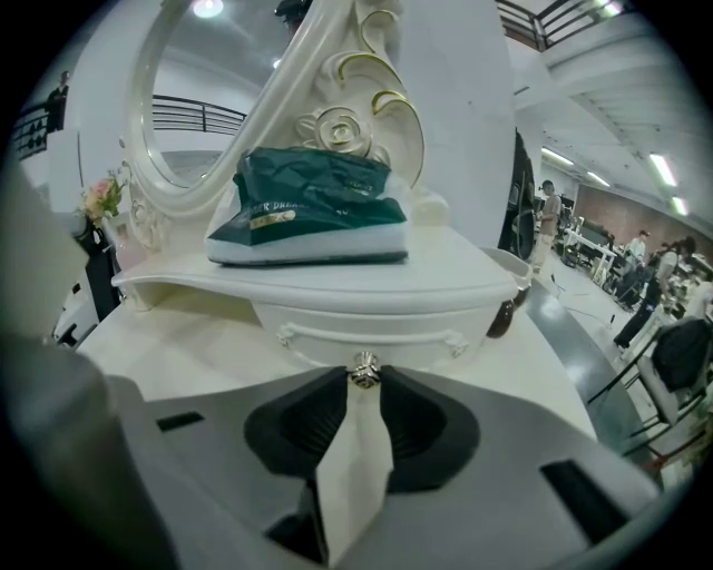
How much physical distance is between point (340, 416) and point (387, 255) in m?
0.110

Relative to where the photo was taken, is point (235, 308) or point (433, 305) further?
point (235, 308)

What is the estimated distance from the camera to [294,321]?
0.112 meters

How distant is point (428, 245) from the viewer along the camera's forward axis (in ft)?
0.449

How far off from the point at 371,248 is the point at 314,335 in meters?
0.070

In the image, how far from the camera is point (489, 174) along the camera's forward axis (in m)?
0.171

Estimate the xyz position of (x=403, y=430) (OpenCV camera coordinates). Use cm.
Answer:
(2.5, 8.4, 7.6)

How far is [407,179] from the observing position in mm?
159

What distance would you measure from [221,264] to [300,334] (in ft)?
0.323

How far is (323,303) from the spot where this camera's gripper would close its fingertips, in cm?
4.6

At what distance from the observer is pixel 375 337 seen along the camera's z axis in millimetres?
106

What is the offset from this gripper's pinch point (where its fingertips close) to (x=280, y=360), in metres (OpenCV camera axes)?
(-0.075, 0.026, 0.047)

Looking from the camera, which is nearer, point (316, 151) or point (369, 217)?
point (369, 217)

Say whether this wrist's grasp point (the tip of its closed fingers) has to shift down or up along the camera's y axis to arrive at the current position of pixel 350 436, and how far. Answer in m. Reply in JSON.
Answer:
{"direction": "down", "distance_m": 0.061}

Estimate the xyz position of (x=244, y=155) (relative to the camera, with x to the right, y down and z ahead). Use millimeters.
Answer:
(-92, -102, 99)

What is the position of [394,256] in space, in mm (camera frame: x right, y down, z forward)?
(22, -17, 103)

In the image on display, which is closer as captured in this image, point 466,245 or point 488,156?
point 466,245

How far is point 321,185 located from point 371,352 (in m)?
0.124

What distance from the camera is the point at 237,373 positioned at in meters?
0.138

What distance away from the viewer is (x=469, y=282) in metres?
0.088

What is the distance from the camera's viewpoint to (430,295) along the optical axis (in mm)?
84

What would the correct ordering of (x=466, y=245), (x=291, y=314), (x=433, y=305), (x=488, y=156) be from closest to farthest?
(x=433, y=305) < (x=291, y=314) < (x=466, y=245) < (x=488, y=156)

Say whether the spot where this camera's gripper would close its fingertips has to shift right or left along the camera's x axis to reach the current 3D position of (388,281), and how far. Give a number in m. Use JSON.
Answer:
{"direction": "right", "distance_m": 0.023}

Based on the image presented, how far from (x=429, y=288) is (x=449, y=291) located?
0.011 meters

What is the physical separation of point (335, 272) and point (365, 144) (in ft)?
0.436

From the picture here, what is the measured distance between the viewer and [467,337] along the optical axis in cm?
10.9

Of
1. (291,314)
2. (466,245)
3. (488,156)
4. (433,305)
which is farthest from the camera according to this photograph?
(488,156)
